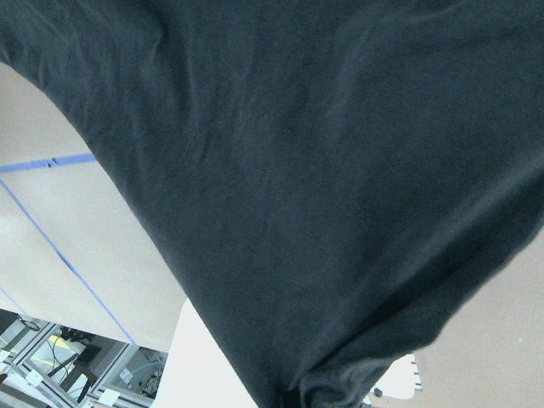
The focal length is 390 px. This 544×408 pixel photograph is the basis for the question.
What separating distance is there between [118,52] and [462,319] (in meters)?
0.362

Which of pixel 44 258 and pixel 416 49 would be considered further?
pixel 44 258

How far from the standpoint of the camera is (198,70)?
11.36 inches

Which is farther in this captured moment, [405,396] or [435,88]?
[405,396]

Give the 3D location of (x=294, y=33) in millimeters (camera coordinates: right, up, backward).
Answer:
(13, 106, -247)

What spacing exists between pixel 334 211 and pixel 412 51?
4.60 inches

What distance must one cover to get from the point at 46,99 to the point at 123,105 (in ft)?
0.383

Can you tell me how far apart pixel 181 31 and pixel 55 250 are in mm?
475

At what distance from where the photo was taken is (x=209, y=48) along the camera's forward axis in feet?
0.909

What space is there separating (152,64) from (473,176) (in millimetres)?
242

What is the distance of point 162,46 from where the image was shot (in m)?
0.292

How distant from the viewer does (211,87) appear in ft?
0.949

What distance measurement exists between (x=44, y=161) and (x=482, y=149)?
46.3 centimetres

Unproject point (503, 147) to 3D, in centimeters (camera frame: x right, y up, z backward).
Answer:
(13.4, 3.2, -22.7)

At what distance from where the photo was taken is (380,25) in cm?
22.6

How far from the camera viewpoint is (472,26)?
21.1 centimetres

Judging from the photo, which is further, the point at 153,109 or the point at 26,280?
the point at 26,280

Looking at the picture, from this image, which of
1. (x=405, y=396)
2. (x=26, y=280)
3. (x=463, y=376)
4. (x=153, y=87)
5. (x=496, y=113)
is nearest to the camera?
(x=496, y=113)

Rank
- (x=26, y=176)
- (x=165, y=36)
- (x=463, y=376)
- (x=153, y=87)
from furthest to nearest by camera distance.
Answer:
(x=26, y=176)
(x=463, y=376)
(x=153, y=87)
(x=165, y=36)

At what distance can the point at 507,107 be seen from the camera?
0.221m

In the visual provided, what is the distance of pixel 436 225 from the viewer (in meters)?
0.258

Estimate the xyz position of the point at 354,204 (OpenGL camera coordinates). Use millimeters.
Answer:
(58, -1, -280)

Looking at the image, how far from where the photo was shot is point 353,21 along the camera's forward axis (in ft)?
0.762
